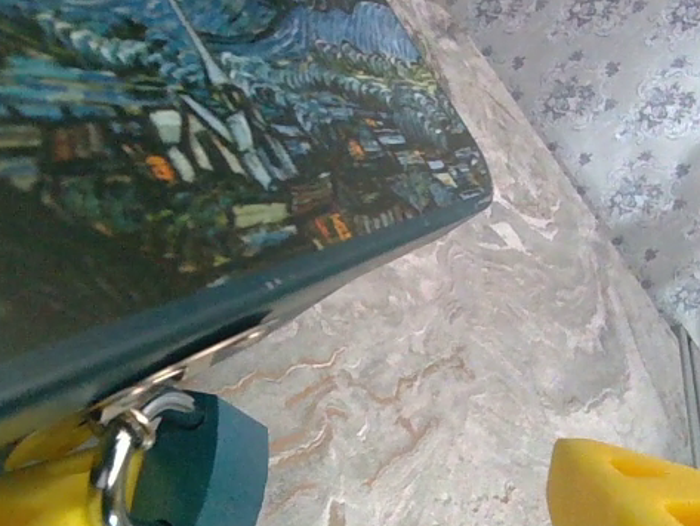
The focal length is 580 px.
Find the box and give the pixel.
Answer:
(162, 119)

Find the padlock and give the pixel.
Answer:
[213, 482]

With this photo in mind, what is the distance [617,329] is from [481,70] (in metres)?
0.241

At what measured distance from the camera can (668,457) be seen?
0.368 meters

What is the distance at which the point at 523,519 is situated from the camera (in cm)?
20.9

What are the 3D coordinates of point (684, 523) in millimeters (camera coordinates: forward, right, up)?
(70, 40, -31)

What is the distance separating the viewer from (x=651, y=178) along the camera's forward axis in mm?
533

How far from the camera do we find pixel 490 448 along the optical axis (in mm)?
216

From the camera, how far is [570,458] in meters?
0.085

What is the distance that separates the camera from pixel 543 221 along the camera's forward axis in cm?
41.0

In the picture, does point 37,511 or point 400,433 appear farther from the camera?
point 400,433

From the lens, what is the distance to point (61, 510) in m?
0.068

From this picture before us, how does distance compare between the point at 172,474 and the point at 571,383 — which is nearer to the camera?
the point at 172,474

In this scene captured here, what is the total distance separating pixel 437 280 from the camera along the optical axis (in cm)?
24.9

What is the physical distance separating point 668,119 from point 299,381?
1.593ft

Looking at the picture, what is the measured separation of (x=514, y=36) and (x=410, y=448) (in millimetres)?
470

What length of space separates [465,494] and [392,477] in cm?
3.6

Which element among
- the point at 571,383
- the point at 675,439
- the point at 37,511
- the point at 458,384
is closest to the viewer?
the point at 37,511

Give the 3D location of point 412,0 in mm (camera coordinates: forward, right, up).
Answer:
(448, 48, 204)
